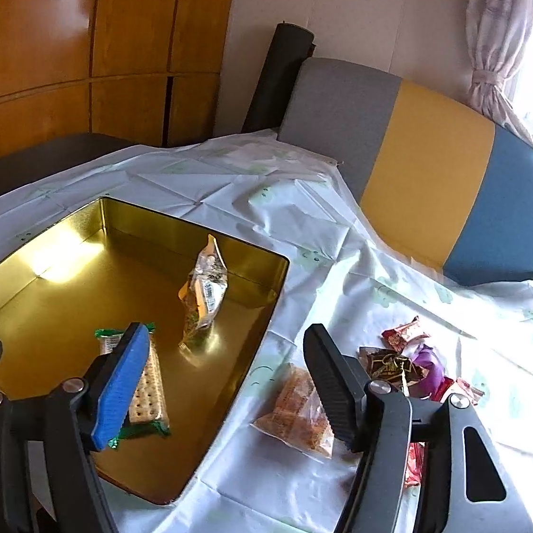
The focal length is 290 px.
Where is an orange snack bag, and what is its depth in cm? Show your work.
Location: (204, 294)
Edges: (183, 285), (222, 302)
Size in pixels = sqrt((222 - 183)**2 + (302 - 285)**2) = 43 px
Actual size ~ 3.9 cm
Distance = focal length * actual size / size in pixels = 290 * 3.9 / 43 = 26.3 cm
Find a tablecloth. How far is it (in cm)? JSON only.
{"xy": [370, 289], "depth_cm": 37.0}
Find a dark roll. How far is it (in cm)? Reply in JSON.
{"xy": [275, 74], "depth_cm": 100.8}
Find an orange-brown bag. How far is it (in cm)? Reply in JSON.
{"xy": [294, 413], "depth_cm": 21.2}
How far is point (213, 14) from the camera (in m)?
1.04
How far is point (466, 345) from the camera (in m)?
0.30
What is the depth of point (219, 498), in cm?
16.2
